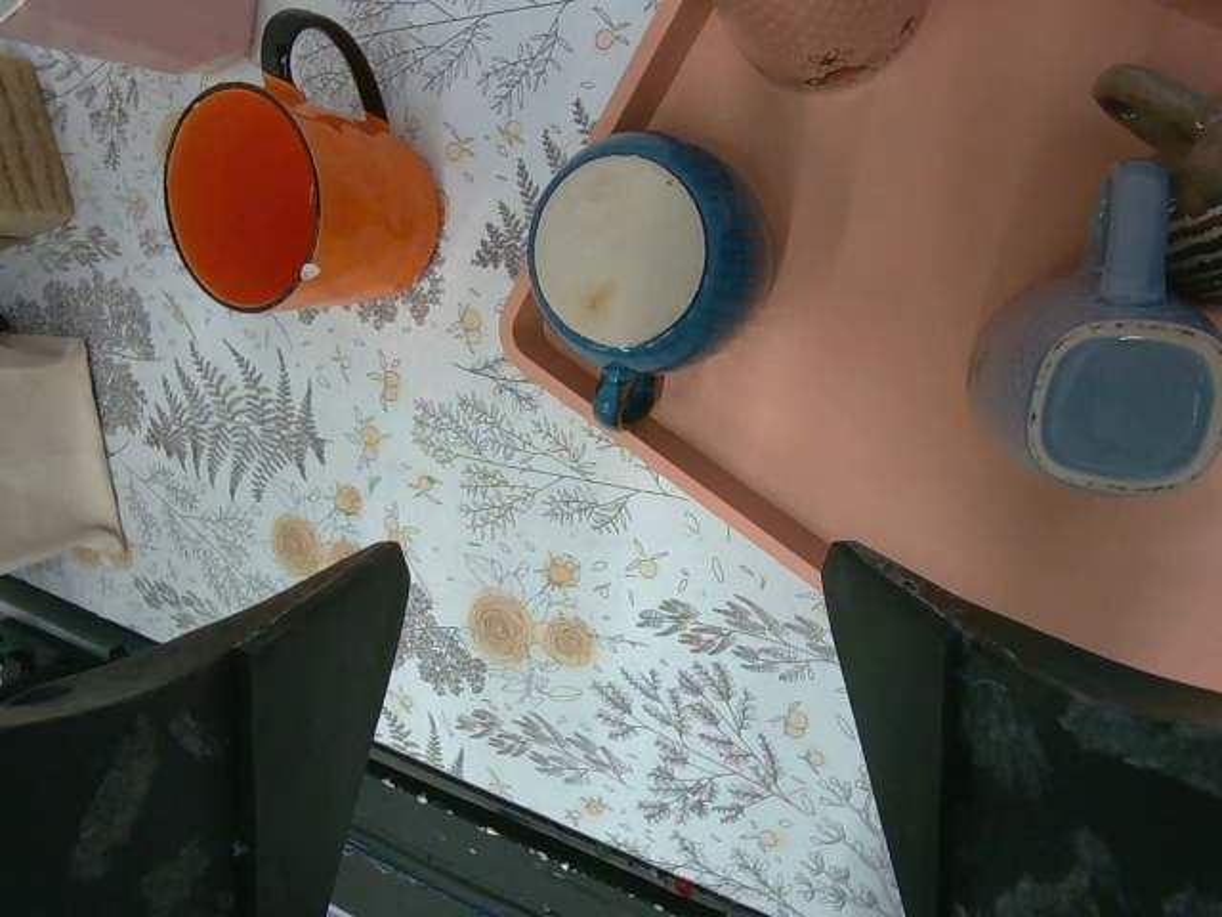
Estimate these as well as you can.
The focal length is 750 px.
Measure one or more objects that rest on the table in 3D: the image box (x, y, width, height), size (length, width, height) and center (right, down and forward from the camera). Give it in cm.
1. orange mug: [164, 10, 275, 301]; [11.3, 8.3, 8.7]; [-13.3, -12.7, 33.9] cm

